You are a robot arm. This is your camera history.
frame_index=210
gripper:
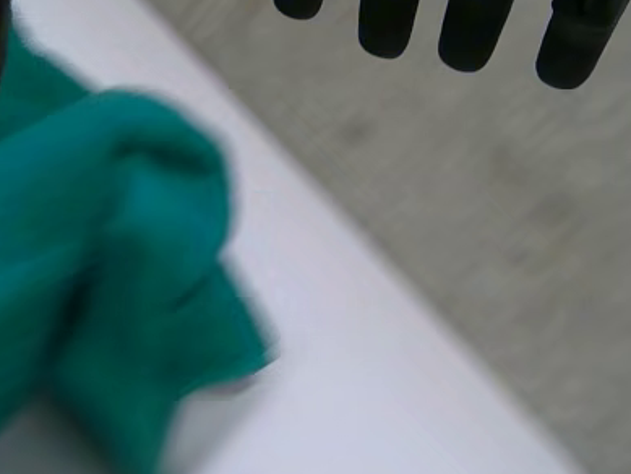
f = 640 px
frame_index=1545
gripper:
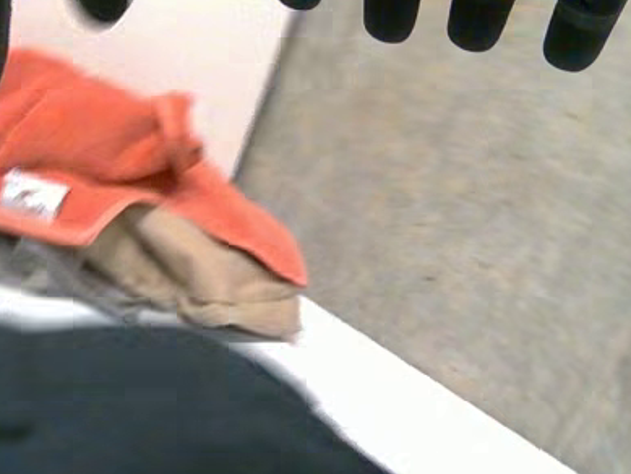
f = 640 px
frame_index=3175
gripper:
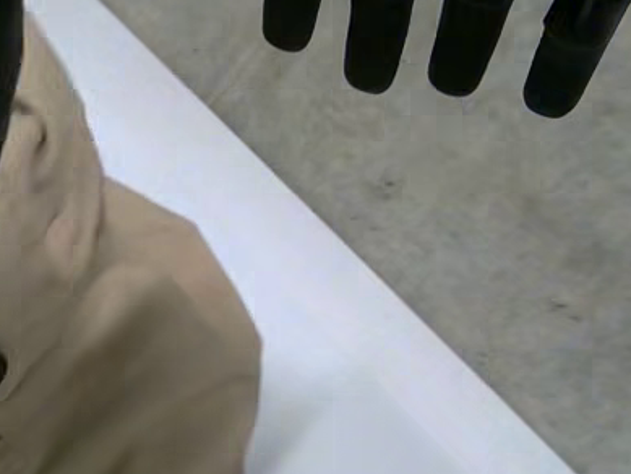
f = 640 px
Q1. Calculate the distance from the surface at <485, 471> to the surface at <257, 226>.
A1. Looks like 28.0 centimeters.

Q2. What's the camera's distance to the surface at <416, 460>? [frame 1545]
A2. Approximately 49.4 centimeters.

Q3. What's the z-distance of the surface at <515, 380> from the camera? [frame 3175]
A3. Its depth is about 64.9 centimeters.

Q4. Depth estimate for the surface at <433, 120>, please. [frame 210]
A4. Estimated at 63.5 centimeters.

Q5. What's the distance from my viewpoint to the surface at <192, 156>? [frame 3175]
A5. 58.9 centimeters or so.

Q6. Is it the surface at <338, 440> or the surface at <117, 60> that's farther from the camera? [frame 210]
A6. The surface at <117, 60> is the farther one.

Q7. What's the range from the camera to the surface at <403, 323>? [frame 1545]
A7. Maybe 76.8 centimeters.

